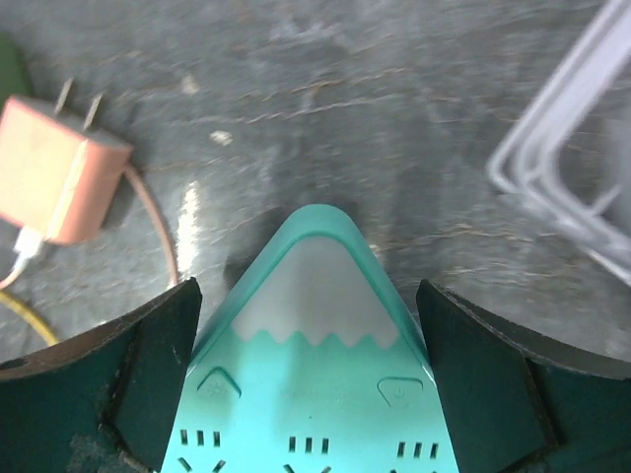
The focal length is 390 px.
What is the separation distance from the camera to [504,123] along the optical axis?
16.4 cm

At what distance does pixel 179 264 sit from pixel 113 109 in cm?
7.3

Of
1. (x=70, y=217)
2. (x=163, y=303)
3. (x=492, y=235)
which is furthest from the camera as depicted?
(x=492, y=235)

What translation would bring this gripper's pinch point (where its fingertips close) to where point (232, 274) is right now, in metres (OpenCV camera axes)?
(-0.035, -0.004, 0.025)

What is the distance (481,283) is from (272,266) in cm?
10.1

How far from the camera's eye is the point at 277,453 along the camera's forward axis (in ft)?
0.459

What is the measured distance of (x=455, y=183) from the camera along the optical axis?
0.549ft

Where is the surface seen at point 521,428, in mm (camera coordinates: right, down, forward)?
(42, 39, 78)

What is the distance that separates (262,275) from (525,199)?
4.74 inches

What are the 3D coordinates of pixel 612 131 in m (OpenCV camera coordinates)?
(0.128, -0.045, 0.163)

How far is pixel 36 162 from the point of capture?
0.142 m

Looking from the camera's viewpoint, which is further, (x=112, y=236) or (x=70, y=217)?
(x=112, y=236)

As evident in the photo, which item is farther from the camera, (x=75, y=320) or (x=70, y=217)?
(x=75, y=320)

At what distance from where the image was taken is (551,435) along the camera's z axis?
68mm

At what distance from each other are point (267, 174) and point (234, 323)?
69mm

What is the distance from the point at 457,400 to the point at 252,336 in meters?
0.066

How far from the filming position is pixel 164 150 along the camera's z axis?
0.168 m

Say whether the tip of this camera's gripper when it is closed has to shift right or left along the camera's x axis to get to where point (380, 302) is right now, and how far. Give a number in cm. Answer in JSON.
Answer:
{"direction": "right", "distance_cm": 2.4}

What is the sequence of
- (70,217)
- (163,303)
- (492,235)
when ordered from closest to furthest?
(163,303), (70,217), (492,235)

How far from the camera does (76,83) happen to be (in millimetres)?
165

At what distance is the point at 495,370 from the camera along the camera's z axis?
0.089 m

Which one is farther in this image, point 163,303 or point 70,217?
point 70,217

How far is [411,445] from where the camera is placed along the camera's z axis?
135 millimetres

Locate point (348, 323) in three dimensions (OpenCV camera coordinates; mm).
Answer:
(11, 28, 127)

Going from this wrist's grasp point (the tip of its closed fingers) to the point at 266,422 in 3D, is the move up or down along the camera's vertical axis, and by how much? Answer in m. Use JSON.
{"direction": "down", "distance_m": 0.045}

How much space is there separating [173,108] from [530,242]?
0.167 m

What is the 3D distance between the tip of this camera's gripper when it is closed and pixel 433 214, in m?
0.066
